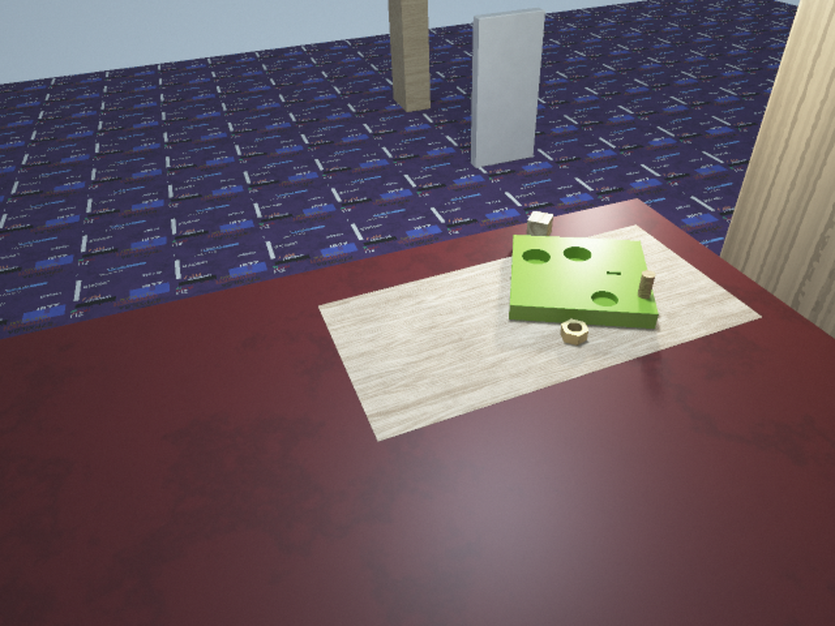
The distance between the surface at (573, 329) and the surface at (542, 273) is 11 centimetres.
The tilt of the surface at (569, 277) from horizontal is 0 degrees.
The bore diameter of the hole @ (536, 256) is 4 centimetres.
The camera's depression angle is 38 degrees.
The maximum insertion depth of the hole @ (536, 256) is 2 centimetres.
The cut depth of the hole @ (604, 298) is 1 centimetre.
